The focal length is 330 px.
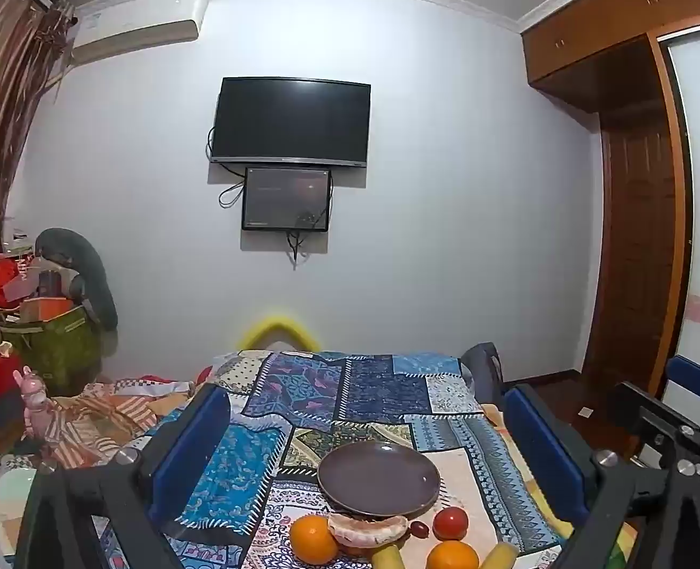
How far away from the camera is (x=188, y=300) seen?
4.824ft

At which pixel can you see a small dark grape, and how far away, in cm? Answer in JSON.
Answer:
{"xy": [419, 529], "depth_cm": 34.5}

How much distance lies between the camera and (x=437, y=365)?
2.791 ft

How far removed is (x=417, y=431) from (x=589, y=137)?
2.388 meters

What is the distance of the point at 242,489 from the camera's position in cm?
41.3

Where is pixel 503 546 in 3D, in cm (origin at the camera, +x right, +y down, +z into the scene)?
(18.9, 33.1, 28.3)

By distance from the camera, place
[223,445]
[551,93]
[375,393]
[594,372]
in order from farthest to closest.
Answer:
[594,372]
[551,93]
[375,393]
[223,445]

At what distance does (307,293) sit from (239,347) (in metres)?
0.436

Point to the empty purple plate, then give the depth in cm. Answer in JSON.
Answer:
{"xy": [379, 479], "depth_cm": 46.3}

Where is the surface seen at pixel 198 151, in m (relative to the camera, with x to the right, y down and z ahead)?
(-0.735, -0.637, 1.374)

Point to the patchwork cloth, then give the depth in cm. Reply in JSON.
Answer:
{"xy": [367, 392], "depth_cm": 77.1}

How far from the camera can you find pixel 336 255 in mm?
1571

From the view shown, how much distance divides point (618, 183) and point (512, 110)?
899mm

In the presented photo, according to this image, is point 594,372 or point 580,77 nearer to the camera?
point 580,77

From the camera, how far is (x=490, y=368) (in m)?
1.567

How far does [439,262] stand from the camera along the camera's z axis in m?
1.669

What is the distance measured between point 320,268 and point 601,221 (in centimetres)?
192.9

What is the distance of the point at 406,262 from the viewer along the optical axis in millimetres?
1638

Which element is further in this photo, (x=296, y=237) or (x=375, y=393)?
(x=296, y=237)

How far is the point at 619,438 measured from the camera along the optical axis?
1217mm

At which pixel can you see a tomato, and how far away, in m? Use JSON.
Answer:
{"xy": [450, 523], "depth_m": 0.334}
